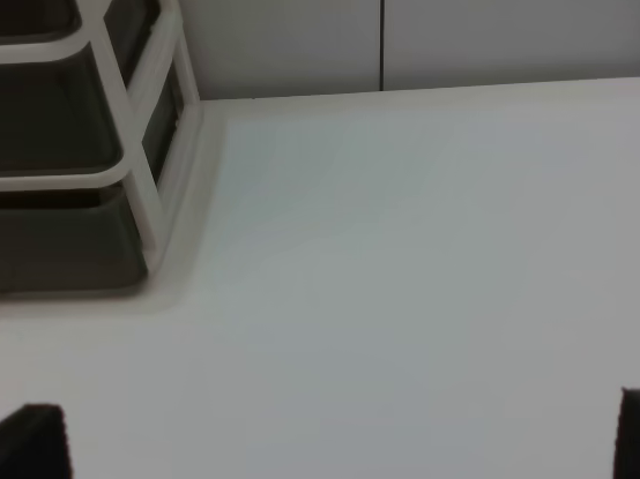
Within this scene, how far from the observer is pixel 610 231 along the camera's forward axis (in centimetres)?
50.2

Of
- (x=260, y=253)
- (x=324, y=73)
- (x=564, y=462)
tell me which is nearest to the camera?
(x=564, y=462)

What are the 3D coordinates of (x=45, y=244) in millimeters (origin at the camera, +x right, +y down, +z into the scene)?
(-172, 3, 445)

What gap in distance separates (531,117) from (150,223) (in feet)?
1.081

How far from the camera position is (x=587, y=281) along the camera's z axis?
471 mm

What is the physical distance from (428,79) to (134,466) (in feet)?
1.390

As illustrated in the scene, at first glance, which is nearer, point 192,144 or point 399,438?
point 399,438

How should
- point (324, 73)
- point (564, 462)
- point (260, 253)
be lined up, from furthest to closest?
point (324, 73) > point (260, 253) > point (564, 462)

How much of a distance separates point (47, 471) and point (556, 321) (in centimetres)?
39.7

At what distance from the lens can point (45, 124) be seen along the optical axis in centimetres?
39.6

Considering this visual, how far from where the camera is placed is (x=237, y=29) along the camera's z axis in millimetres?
609

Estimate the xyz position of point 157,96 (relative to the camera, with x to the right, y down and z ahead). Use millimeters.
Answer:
(-112, -99, 491)

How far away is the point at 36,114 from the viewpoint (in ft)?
1.285

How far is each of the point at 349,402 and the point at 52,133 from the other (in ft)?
0.753

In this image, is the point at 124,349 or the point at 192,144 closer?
the point at 124,349

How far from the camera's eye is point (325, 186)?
54.7 cm

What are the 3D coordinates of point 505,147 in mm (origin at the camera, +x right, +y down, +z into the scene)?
(149, -74, 570)

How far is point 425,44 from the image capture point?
622 mm

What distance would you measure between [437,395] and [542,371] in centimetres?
6.6

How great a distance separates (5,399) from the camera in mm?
428

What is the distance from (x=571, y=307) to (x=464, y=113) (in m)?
0.214

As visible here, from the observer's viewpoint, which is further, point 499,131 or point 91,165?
point 499,131

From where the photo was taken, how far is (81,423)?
4.37 inches
